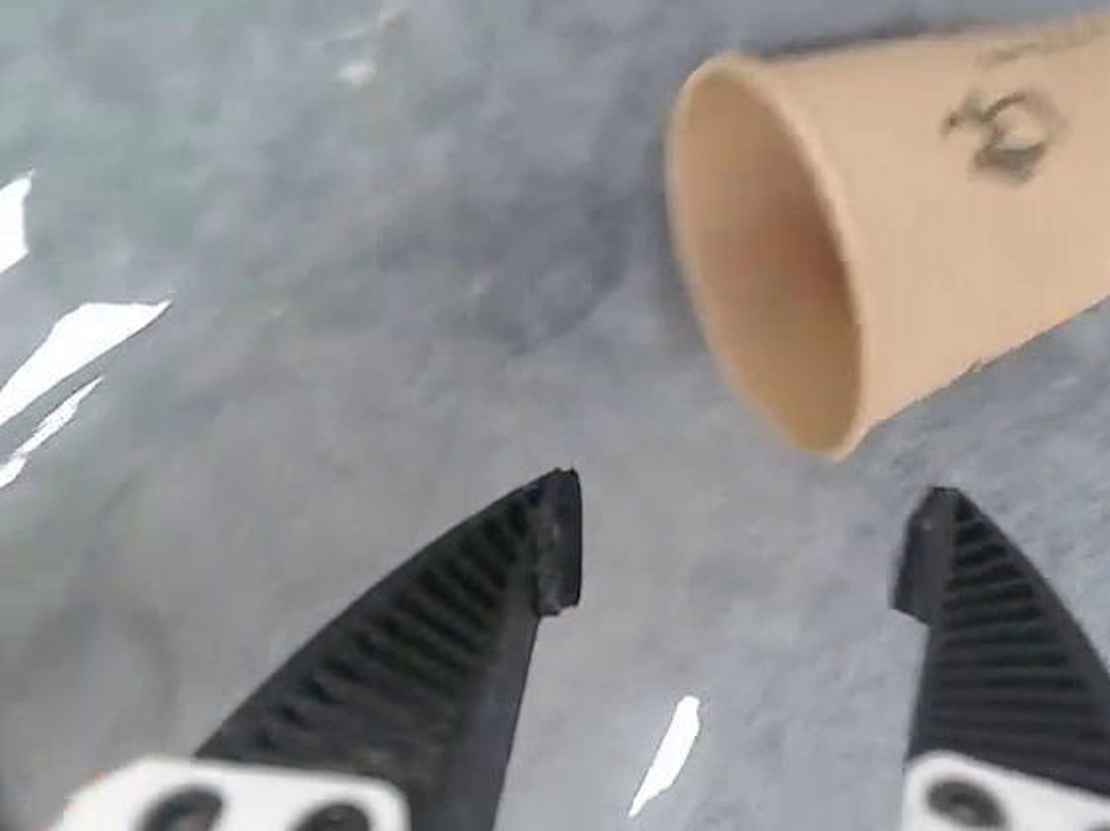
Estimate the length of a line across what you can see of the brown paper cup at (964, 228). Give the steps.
Physical span ≈ 5.7 cm
Edge pixels: (943, 37), (980, 363)
Apparent span = √((980 − 943)² + (363 − 37)²) = 328 px
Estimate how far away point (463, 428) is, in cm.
20.7
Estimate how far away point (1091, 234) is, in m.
0.150
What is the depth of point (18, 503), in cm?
19.0
